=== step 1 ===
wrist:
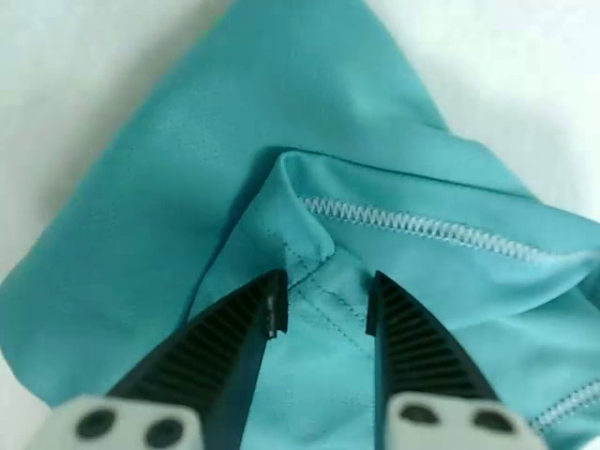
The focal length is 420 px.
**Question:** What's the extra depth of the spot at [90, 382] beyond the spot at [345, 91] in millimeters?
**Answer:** 21 millimeters.

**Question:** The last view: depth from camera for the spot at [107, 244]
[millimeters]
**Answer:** 142 millimeters.

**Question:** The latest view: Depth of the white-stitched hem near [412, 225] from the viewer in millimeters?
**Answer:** 135 millimeters.

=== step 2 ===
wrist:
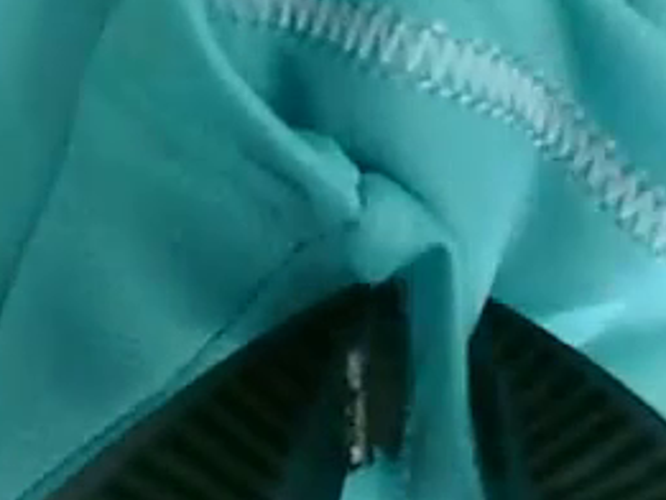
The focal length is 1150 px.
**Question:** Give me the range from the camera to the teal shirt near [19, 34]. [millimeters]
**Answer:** 158 millimeters.

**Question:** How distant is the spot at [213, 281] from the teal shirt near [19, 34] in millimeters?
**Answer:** 42 millimeters.

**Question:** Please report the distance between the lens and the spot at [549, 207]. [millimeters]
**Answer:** 149 millimeters.

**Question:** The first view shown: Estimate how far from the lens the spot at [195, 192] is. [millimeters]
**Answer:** 139 millimeters.

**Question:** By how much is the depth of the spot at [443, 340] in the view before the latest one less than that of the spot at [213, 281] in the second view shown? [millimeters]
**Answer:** 53 millimeters.

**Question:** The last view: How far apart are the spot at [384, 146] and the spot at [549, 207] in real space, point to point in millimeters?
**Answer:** 23 millimeters.

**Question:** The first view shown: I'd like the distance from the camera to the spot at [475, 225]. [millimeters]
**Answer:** 135 millimeters.

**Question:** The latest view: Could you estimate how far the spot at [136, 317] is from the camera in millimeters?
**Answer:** 155 millimeters.

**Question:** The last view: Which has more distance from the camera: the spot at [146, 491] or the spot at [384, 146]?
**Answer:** The spot at [384, 146].

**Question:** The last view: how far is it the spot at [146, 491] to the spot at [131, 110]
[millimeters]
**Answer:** 67 millimeters.

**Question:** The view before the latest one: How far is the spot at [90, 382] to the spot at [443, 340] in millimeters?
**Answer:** 125 millimeters.

